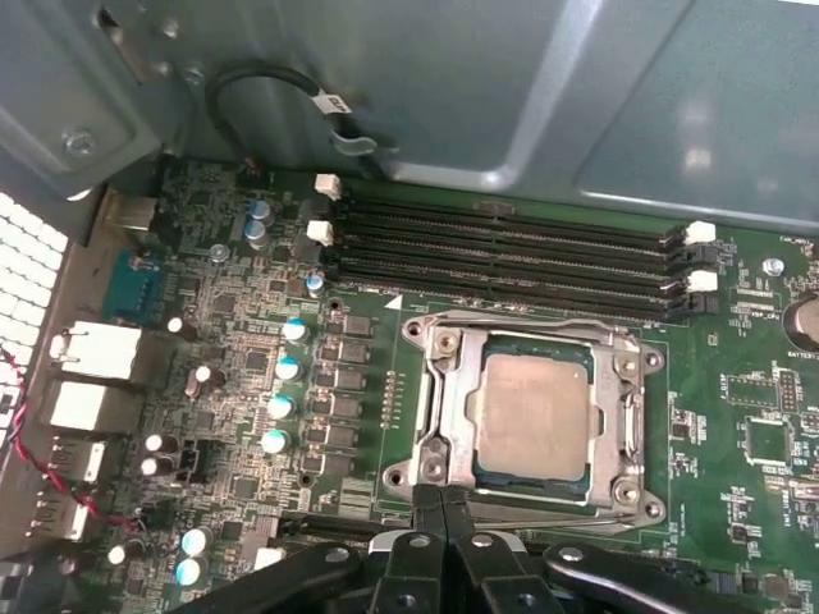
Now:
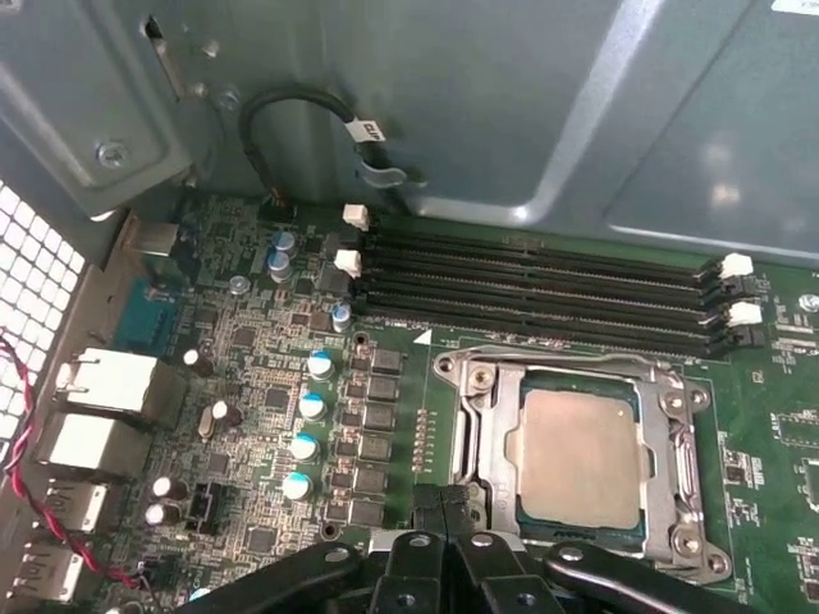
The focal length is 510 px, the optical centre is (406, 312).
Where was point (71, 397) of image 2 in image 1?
[65, 366]
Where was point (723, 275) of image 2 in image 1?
[687, 242]
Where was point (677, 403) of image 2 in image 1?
[631, 366]
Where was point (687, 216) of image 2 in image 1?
[655, 183]
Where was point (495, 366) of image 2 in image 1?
[460, 331]
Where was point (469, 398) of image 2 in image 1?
[434, 361]
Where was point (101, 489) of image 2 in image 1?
[100, 445]
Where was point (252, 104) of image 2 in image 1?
[217, 81]
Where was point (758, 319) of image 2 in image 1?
[714, 286]
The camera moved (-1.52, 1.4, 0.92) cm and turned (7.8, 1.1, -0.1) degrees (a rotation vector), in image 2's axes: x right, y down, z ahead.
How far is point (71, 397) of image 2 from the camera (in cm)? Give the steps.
Same point in image 1: (65, 366)
Lens distortion: small
Corrected for the turn = (65, 366) rotated by (-7.8, -1.1, 0.1) degrees = (42, 438)
Parallax in y = 438 - 397 = 41 px
Pixels from centre = 438 - 312 = 126 px
Depth = (focal length · move down - pixels from centre · move ahead) / parallax = (510 · 1.4 - 126 · 0.92) / 41 = (714 - 115.92) / 41 = 598.08 / 41 = 14.6 cm
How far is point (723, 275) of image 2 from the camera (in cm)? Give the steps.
Same point in image 1: (687, 242)
Lens distortion: small
Corrected for the turn = (687, 242) rotated by (-7.8, -1.1, 0.1) degrees = (672, 313)
Parallax in x = 672 - 723 = -51 px
Pixels from centre = 672 - 406 = 266 px
Depth = (focal length · move right - pixels from centre · move ahead) / parallax = (510 · (-1.52) - 266 · 0.92) / (-51) = (-775.2 - 244.72) / (-51) = -1019.92 / (-51) = 20.0 cm
